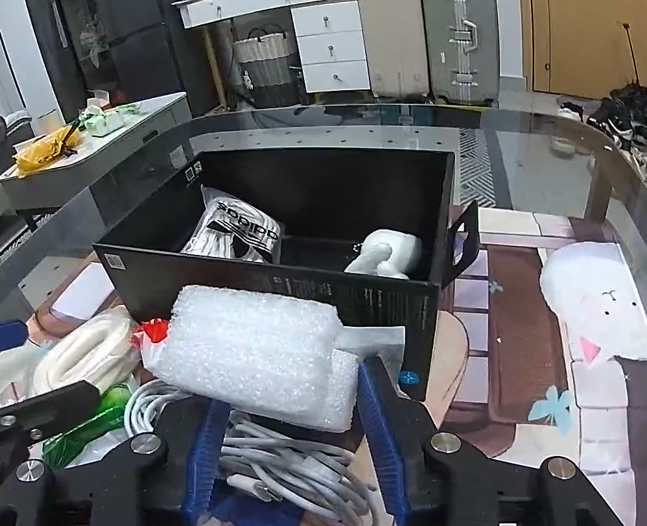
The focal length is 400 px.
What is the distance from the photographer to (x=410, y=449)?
7.6 centimetres

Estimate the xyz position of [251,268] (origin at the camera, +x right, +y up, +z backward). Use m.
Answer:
(-0.028, -0.002, -0.157)

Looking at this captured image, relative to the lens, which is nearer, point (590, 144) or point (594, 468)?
point (594, 468)

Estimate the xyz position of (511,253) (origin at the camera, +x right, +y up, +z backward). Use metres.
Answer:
(0.130, 0.007, -0.254)

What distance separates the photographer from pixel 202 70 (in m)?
2.14

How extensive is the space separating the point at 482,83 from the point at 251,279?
188.3 centimetres

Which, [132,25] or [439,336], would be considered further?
[132,25]

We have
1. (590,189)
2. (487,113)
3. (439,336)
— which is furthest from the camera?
(487,113)

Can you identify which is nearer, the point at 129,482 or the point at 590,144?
the point at 129,482

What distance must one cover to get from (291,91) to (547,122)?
1815mm

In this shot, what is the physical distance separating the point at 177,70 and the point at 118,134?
123.7cm

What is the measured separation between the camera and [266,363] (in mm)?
88

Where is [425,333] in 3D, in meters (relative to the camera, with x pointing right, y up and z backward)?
(0.040, -0.027, -0.149)

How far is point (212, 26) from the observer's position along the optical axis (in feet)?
6.63

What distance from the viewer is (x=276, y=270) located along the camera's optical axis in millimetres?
153

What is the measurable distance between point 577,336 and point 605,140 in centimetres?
36.3

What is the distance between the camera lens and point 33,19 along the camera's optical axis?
6.401 feet

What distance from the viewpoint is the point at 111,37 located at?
1.96 metres

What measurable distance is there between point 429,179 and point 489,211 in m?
0.10

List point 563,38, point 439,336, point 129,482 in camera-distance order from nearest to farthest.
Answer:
1. point 129,482
2. point 439,336
3. point 563,38

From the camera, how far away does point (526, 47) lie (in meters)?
1.83

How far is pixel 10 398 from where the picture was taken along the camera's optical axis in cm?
19.6

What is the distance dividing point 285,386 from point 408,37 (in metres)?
1.94
